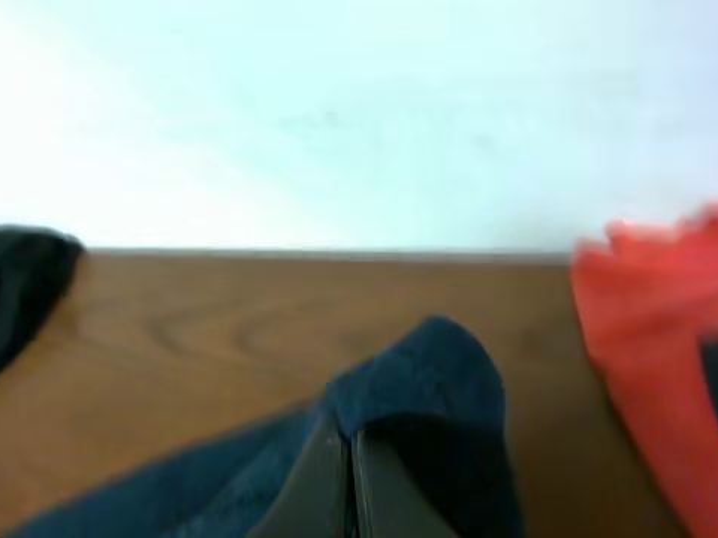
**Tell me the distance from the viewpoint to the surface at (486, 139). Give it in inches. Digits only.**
13.8

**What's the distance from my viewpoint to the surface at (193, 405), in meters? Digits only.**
0.383

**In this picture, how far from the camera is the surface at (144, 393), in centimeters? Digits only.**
40.1

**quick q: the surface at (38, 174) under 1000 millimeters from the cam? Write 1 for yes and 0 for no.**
1

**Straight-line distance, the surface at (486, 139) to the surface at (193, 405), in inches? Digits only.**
11.9

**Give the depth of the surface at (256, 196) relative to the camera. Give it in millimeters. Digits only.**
441

